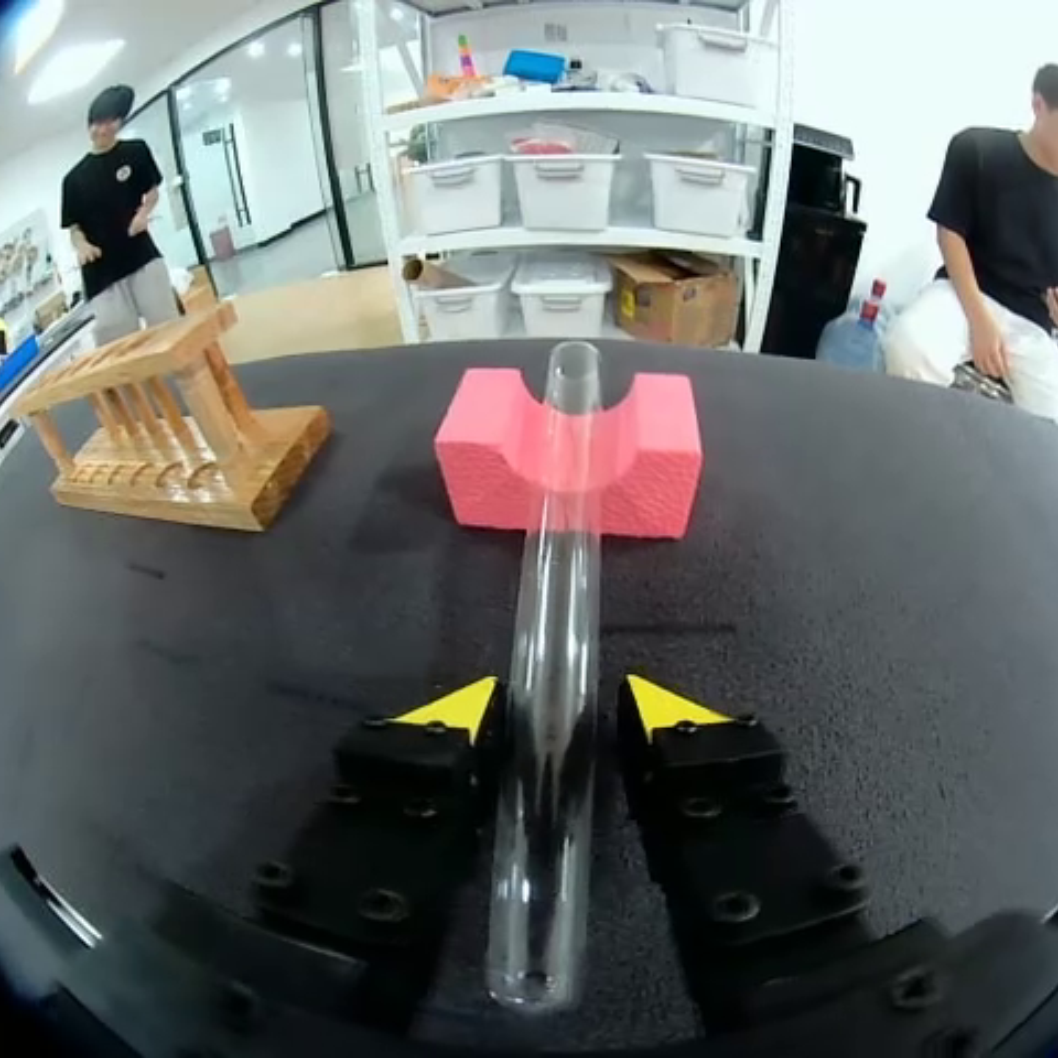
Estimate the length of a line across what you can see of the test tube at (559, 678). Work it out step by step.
Physical size: about 2.1 cm
Edge pixels: (509, 674), (597, 681)
Size in the image = sqrt((597 - 509)^2 + (681 - 674)^2) = 88 px
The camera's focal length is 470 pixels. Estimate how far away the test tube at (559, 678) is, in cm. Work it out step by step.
Depth = focal length * physical size / size in the image = 470 * 2.1 / 88 = 11.2 cm
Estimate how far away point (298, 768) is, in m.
0.099
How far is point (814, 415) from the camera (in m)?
0.211
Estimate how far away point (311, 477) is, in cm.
18.1
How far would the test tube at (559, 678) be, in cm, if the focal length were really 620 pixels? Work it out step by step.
Depth = focal length * physical size / size in the image = 620 * 2.1 / 88 = 14.8 cm
